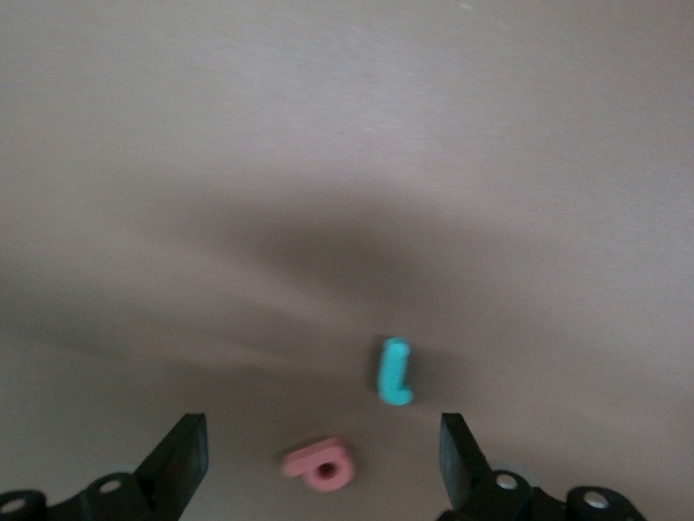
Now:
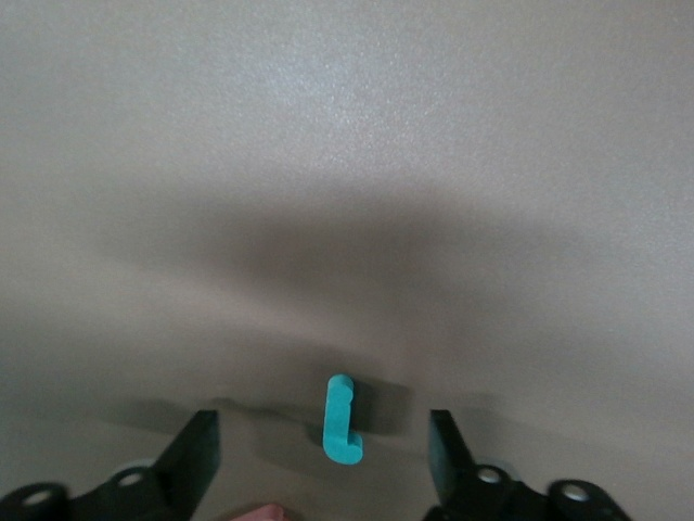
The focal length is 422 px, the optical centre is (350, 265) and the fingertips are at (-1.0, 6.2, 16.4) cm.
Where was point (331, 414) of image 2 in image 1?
[389, 365]
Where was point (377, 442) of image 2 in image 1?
[422, 388]
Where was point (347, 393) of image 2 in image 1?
[401, 350]
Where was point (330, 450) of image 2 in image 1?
[383, 394]
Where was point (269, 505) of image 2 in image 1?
[332, 437]
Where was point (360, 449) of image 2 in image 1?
[410, 393]
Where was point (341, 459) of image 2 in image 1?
[393, 401]
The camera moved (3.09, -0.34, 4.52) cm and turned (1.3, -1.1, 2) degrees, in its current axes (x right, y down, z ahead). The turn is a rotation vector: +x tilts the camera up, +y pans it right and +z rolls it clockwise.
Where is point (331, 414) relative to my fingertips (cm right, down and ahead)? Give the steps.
In image 1: (389, 365)
Lens distortion: small
Corrected for the turn = (389, 365) rotated by (-1.3, 1.1, -2) degrees = (401, 374)
Parallax in x = 401 - 331 = 70 px
Pixels from centre = 401 - 350 = 51 px
Depth = (focal length * move right - pixels from centre * move ahead) / parallax = (422 * 3.09 - 51 * 4.52) / 70 = (1303.98 - 230.52) / 70 = 1073.46 / 70 = 15.3 cm
Right of the camera = (x - centre x) * depth / focal length = (331 - 350) * 15.3 / 422 = -0.7 cm
Down from the camera = (y - centre y) * depth / focal length = (414 - 265) * 15.3 / 422 = 5.4 cm
Offset = (right, down, depth) - fingertips = (-0.7, 5.4, 15.3) - (-1.0, 6.2, 16.4) = (0.3, -0.8, -1.1) cm
If I closed now, would that point be between the fingertips? yes
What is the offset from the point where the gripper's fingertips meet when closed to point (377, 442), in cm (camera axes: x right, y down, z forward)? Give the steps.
In image 1: (422, 388)
Lens distortion: small
Corrected for the turn = (422, 388) rotated by (-1.3, 1.1, -2) degrees = (435, 396)
Parallax in x = 435 - 377 = 58 px
Pixels from centre = 435 - 350 = 85 px
Depth = (focal length * move right - pixels from centre * move ahead) / parallax = (422 * 3.09 - 85 * 4.52) / 58 = (1303.98 - 384.2) / 58 = 919.78 / 58 = 15.9 cm
Right of the camera = (x - centre x) * depth / focal length = (377 - 350) * 15.9 / 422 = 1.0 cm
Down from the camera = (y - centre y) * depth / focal length = (442 - 265) * 15.9 / 422 = 6.7 cm
Offset = (right, down, depth) - fingertips = (1.0, 6.7, 15.9) - (-1.0, 6.2, 16.4) = (2.0, 0.5, -0.5) cm
If I closed now, would that point be between the fingertips? maybe
